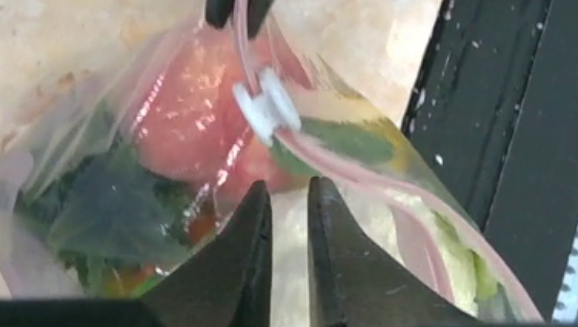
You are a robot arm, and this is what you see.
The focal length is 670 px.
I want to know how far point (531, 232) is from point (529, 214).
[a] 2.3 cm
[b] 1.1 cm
[b] 1.1 cm
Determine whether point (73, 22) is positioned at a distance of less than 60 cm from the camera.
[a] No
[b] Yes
[b] Yes
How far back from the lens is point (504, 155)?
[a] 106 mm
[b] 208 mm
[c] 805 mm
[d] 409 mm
[d] 409 mm
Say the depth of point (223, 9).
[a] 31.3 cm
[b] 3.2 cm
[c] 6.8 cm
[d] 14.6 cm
[d] 14.6 cm
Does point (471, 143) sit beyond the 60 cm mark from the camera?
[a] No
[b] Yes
[a] No
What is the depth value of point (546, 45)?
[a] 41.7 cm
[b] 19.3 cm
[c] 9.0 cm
[a] 41.7 cm
